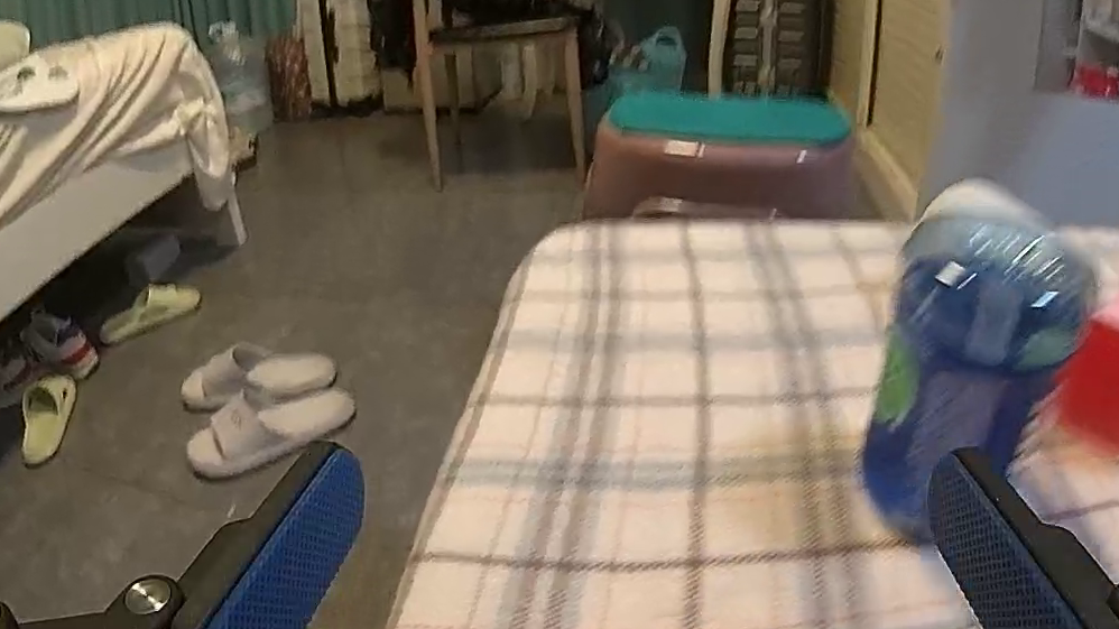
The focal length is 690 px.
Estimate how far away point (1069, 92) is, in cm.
116.6
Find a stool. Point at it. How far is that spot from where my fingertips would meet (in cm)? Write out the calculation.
Where the fingertips would meet: at (642, 433), depth ≈ 13.1 cm
Stool: at (771, 157), depth ≈ 77.4 cm
Forward = object depth - fingertip depth = 77.4 - 13.1 = 64.3 cm
Right of the fingertips ≈ 14.6 cm
Down from the fingertips ≈ -14.5 cm
Distance = √(forward² + right² + down²) = √(64.3² + 14.6² + (-14.5)²) = 67.5 cm
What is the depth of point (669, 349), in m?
0.344
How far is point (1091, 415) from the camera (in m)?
0.261
